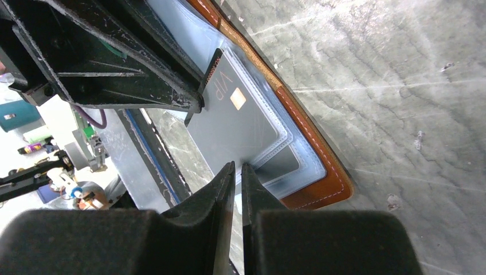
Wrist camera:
Query: To get the brown cover near (329, 190) out of the picture by the longest sideways route, do I slide it right or left?
Result: Left
Query: Should the operator aim the camera further left or right to frame the brown cover near (329, 190) in the middle?
Result: Right
